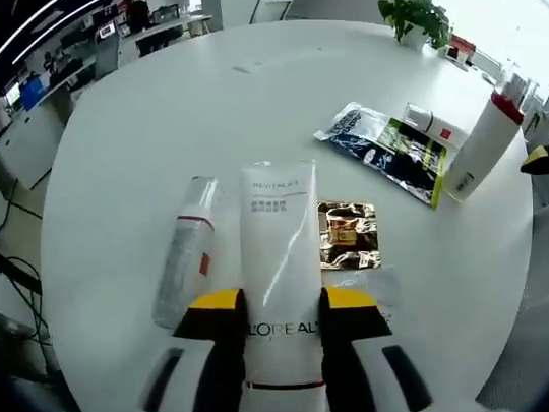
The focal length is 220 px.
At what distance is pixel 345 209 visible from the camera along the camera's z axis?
18.2 cm

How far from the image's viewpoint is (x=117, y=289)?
144mm

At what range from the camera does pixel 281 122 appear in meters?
0.256

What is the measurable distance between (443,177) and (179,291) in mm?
279

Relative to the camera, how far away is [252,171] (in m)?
0.132

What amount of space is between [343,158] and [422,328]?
0.604ft

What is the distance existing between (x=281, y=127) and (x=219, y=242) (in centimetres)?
15.8

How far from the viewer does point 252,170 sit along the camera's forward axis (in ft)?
0.433

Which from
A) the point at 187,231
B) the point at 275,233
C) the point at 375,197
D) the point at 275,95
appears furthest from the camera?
the point at 275,95

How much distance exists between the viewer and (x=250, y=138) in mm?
240

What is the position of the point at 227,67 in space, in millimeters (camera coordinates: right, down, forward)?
(-105, -291, 381)

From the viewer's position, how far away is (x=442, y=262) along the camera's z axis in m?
0.146

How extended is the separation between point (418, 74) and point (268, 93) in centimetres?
44.0

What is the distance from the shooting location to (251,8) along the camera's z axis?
5.932 ft

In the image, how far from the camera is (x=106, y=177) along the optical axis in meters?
0.219

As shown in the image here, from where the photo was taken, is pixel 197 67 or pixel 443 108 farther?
pixel 197 67

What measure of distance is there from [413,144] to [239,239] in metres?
0.235

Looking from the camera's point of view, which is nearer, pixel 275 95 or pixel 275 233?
pixel 275 233

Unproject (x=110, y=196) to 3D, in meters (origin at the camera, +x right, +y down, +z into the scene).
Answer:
(-0.196, -0.007, 0.201)

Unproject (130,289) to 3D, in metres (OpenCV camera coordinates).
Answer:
(-0.125, 0.074, 0.146)

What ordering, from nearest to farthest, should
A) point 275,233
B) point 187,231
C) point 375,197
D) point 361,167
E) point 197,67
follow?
point 275,233 < point 187,231 < point 375,197 < point 361,167 < point 197,67

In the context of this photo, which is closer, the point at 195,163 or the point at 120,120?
the point at 195,163

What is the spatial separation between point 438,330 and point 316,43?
2.295ft
